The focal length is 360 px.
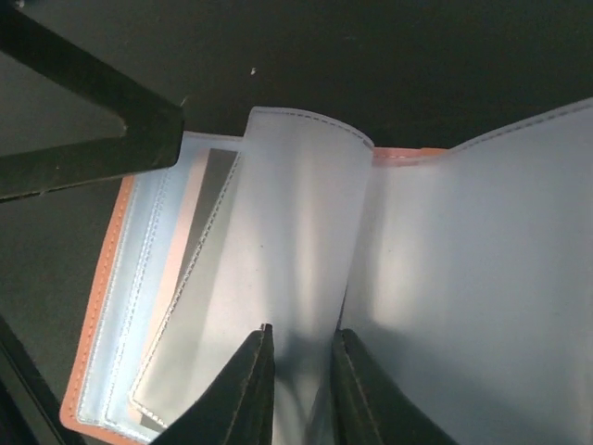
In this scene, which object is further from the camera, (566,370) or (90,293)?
(90,293)

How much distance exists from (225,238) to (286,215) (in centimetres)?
2.2

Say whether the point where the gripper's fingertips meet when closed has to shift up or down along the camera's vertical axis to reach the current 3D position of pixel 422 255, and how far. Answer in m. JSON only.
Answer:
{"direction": "up", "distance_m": 0.025}

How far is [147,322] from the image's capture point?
0.12 metres

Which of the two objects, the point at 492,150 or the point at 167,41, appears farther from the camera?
the point at 167,41

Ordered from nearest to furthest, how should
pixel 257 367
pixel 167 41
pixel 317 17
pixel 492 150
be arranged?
pixel 257 367 < pixel 492 150 < pixel 317 17 < pixel 167 41

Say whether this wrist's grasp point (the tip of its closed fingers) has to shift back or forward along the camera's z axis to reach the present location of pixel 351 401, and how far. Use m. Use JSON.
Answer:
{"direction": "back", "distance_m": 0.032}

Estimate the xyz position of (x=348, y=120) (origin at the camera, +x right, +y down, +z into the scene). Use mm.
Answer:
(18, -33, 118)

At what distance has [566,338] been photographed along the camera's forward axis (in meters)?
0.08

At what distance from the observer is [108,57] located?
6.45 inches

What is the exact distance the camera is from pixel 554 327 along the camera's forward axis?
8.5cm

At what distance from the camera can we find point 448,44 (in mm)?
113

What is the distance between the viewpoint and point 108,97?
9.5 centimetres

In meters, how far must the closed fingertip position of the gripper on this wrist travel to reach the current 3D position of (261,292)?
0.02

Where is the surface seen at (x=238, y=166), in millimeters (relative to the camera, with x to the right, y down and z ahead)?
(-18, -19, 119)

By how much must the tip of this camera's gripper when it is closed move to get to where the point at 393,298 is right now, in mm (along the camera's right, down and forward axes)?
(25, -13, 4)

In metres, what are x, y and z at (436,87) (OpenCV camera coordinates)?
(0.044, -0.042, 0.111)

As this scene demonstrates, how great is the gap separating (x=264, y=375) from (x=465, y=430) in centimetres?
5.1

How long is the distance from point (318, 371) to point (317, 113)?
83mm

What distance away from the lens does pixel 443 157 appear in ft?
0.34

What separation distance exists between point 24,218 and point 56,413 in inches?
3.30

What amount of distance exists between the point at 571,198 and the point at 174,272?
11.5 centimetres

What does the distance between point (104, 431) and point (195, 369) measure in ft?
0.13

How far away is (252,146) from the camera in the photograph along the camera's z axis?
0.12 m

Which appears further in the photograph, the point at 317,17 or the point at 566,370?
the point at 317,17

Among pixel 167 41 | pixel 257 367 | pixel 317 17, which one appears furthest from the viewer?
pixel 167 41

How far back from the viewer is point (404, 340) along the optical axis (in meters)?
0.10
